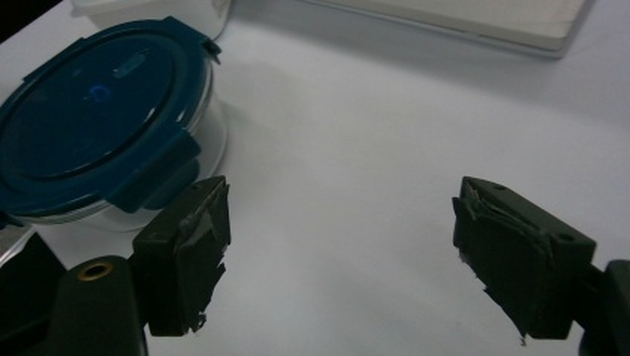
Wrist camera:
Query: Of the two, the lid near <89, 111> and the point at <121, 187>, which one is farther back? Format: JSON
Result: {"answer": "lid near <89, 111>"}
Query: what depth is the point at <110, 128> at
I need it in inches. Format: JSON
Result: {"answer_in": 6.8}
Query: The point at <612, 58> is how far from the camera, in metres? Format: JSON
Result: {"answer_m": 0.204}
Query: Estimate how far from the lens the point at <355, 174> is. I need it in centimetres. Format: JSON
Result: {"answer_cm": 20.6}
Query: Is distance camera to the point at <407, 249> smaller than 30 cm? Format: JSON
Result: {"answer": true}
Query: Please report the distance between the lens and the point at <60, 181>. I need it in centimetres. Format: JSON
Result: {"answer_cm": 16.2}
